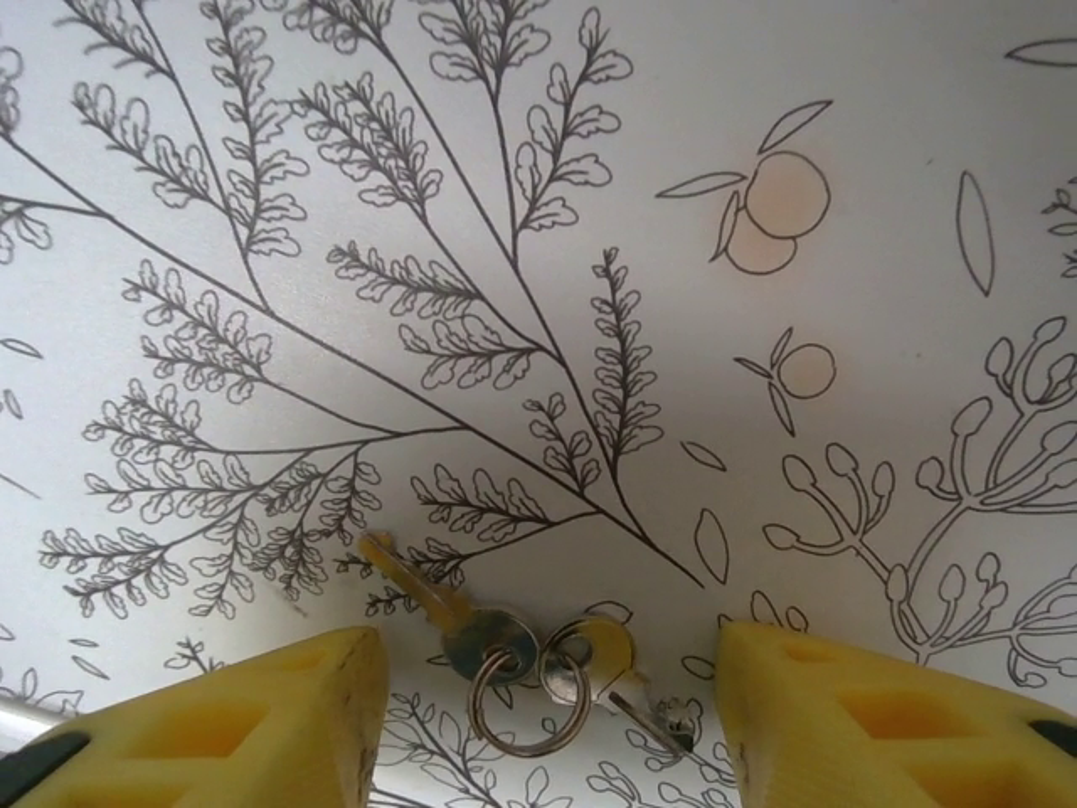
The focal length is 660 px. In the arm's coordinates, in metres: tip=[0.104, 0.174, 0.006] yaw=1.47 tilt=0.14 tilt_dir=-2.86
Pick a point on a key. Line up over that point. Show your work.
Key: pixel (473, 630)
Where the gripper would land: (551, 653)
Offset right in the image ≈ -0.011 m
Offset up in the image ≈ 0.005 m
Image right, in the arm's axes = (cos(yaw), sin(yaw)) = (cos(1.47), sin(1.47)) = (0.101, 0.995)
Image up, in the arm's axes = (-sin(yaw), cos(yaw)) = (-0.995, 0.101)
Move = offset right · image right + offset up · image up = -0.011 · (0.101, 0.995) + 0.005 · (-0.995, 0.101) = (-0.006, -0.010) m
Goal = tip + move = (0.104, 0.174) + (-0.006, -0.010) = (0.098, 0.164) m
Distance to move = √((-0.006)² + (-0.010)²) = 0.012 m
Lined up already (within 0.02 m)? 0.012 < 0.02, so yes
